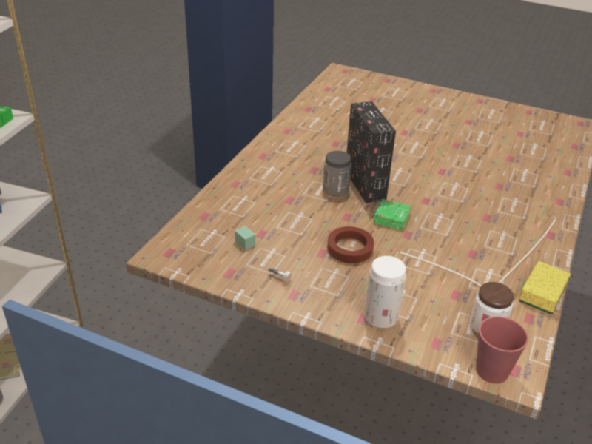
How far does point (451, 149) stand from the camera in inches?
79.76

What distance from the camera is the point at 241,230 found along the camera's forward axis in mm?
1630

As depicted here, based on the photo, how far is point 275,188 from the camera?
1.834 meters

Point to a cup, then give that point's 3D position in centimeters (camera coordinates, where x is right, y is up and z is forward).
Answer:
(501,337), at (40.1, -22.6, 134.4)

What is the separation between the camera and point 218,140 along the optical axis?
299.2 centimetres

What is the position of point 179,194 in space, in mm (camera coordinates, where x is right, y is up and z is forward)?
(-533, 124, 3152)

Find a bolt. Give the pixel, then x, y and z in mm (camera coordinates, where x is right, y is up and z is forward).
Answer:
(284, 275), at (-25, -119, 1527)

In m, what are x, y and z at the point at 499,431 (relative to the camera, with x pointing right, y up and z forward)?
(0.643, -0.662, 2.180)

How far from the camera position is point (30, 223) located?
294.6 cm

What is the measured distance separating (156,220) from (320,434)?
6.813 ft

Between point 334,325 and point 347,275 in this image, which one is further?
point 347,275

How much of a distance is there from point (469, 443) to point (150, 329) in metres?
1.155

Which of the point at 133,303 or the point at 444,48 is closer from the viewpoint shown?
the point at 133,303

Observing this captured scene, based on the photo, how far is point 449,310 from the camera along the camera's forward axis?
1485mm

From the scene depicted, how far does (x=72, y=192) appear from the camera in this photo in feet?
10.296

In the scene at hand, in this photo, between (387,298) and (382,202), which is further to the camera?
(382,202)

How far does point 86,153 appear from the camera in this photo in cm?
340.8

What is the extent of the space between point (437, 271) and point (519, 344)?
313 millimetres

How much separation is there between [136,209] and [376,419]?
1460mm
